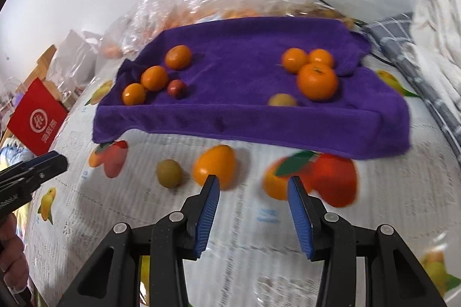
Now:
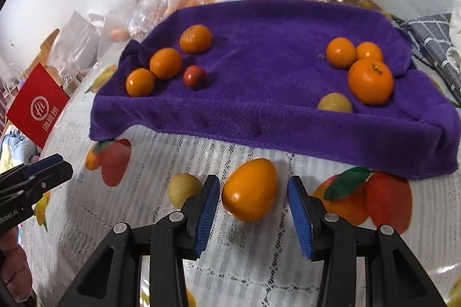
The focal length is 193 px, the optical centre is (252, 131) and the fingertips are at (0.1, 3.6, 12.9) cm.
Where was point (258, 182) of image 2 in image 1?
[219, 161]
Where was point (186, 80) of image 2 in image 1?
[170, 92]
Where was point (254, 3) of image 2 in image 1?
[228, 23]
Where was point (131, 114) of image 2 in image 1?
[127, 119]
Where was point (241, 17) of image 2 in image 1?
[217, 35]
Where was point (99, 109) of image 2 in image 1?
[101, 116]
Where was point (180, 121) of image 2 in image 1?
[166, 123]
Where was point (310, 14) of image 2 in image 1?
[275, 29]
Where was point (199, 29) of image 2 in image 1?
[180, 49]
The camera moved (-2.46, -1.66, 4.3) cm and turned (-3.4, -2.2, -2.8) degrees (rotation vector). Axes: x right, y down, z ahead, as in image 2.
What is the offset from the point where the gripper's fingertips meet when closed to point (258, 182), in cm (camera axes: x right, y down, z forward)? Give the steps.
Same point in image 1: (219, 161)
Lens distortion: small
Corrected for the turn = (219, 161) rotated by (3.4, 2.2, 2.8) degrees = (226, 148)
Disparity in y = 148 - 182 = -34 px
Pixels from centre = 148 - 131 = 17 px
Depth = (focal length * move down - pixels from centre * move ahead) / disparity = (193 * (-1.66) - 17 * 4.3) / (-34) = (-320.38 - 73.1) / (-34) = -393.48 / (-34) = 11.6 cm
Right of the camera = (x - centre x) * depth / focal length = (258 - 252) * 11.6 / 193 = 0.4 cm
Down from the camera = (y - centre y) * depth / focal length = (182 - 131) * 11.6 / 193 = 3.1 cm
From the fingertips = (right, down, depth) - fingertips = (0.4, 3.1, 11.6) - (0.1, 3.6, 12.9) = (0.3, -0.5, -1.3) cm
If I closed now, would that point be between the fingertips? yes
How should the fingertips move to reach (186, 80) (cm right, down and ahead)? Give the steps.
Same point in image 1: (170, 92)
Lens distortion: small
Corrected for the turn = (170, 92) rotated by (3.4, 2.2, 2.8) degrees = (180, 77)
Disparity in x = 180 - 186 = -6 px, too small to triangulate
Depth by eye: about 17.6 cm
Right of the camera: about -6.4 cm
Down from the camera: about -4.9 cm
From the fingertips = (right, down, depth) - fingertips = (-6.4, -4.9, 17.6) - (0.1, 3.6, 12.9) = (-6.5, -8.5, 4.7) cm
If I closed now, would that point be between the fingertips? no
